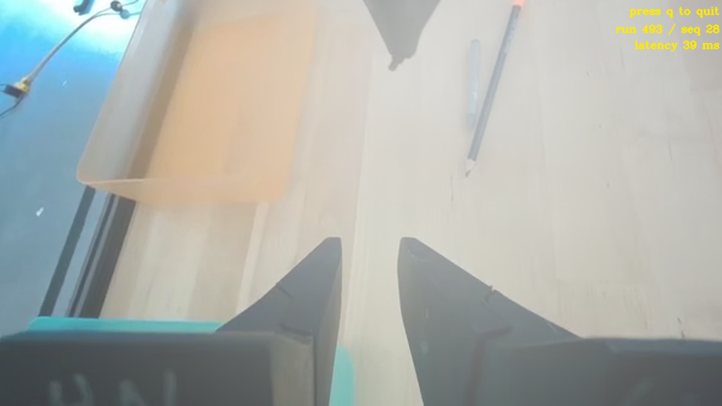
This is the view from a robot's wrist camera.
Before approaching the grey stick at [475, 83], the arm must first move 10 cm to the right and 3 cm up.
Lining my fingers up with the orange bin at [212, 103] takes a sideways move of 15 cm to the left.
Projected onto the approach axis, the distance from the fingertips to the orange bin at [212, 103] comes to 34 cm.
